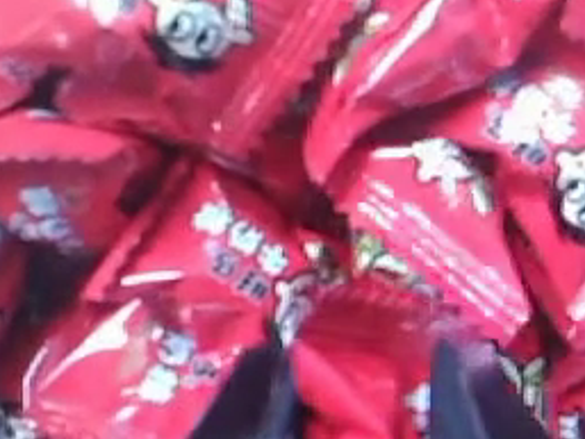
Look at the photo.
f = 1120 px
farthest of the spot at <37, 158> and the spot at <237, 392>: The spot at <37, 158>.
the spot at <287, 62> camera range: 13.4 cm.
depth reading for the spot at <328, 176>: 13.7 cm.
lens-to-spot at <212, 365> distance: 15.6 cm.
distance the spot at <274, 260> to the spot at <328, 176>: 1.8 cm.
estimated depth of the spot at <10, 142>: 14.4 cm.
